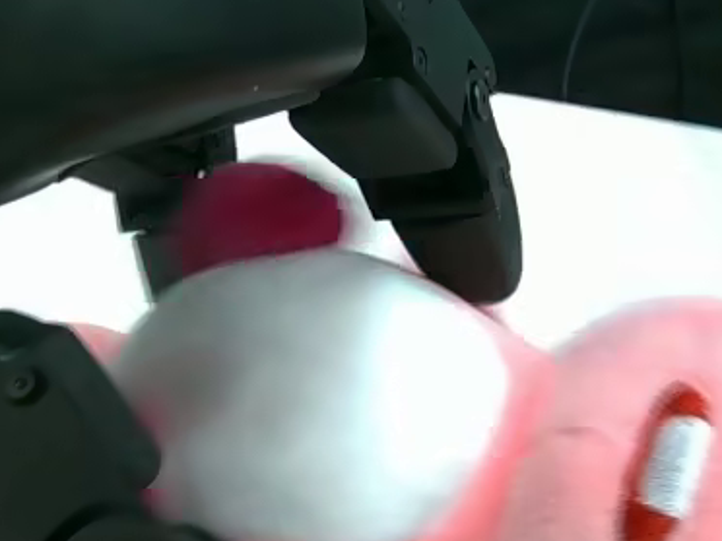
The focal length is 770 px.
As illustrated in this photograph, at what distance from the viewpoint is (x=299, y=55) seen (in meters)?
0.083

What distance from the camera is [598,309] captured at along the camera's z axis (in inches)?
14.00

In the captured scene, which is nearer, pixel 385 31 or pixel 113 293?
pixel 385 31

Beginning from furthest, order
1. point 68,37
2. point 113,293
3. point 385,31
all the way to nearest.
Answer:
point 113,293
point 385,31
point 68,37

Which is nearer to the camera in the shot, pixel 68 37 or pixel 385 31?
pixel 68 37

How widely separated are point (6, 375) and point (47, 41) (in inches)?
1.43

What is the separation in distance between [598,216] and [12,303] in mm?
290

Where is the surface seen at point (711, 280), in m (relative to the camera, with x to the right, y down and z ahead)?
(0.180, 0.005, 0.389)

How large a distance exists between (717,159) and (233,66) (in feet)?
1.577

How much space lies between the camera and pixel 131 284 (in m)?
0.313

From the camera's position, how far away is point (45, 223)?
33.2 centimetres

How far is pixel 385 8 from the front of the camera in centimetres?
11.2

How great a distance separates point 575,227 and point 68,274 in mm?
248

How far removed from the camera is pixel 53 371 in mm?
85

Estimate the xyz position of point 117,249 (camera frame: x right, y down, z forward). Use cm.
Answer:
(-10.3, -0.9, 32.8)

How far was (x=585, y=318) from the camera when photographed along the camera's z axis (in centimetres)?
34.9

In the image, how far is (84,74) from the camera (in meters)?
0.067

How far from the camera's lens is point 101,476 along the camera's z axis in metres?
0.088

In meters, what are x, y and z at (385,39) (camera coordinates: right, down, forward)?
(0.004, -0.035, 0.116)

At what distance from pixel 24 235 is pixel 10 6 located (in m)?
0.284

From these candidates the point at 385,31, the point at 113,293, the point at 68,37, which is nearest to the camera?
the point at 68,37
